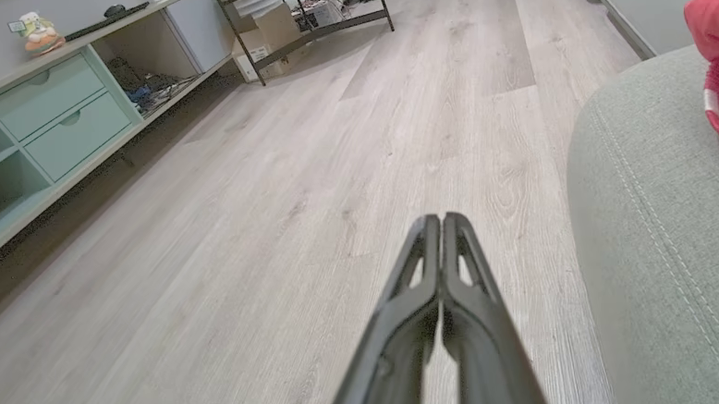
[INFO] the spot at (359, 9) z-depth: 317 centimeters
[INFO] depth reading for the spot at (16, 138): 157 centimeters
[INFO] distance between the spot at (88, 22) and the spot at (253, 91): 76 centimeters
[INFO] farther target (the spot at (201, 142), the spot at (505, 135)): the spot at (201, 142)
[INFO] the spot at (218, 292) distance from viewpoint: 110 centimeters
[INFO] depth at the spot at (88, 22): 223 centimeters
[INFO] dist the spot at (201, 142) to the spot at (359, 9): 169 centimeters
